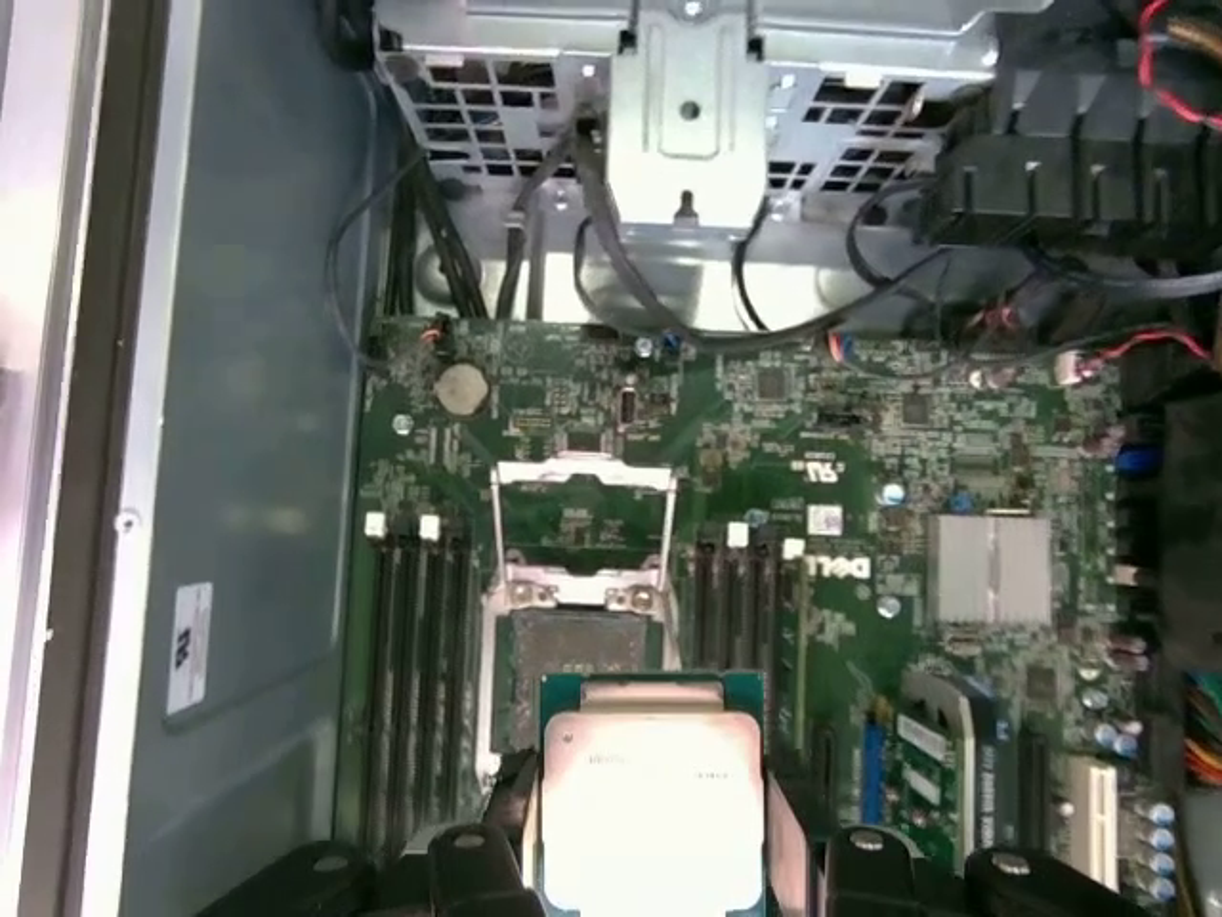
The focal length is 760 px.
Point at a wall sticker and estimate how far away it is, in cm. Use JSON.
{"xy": [188, 648], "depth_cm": 18.3}
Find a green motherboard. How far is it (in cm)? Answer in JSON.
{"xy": [573, 392], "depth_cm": 30.3}
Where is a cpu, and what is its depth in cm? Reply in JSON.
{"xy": [652, 795], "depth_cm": 14.4}
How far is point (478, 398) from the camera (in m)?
0.30
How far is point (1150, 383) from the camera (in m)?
0.29
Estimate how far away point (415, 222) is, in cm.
32.3
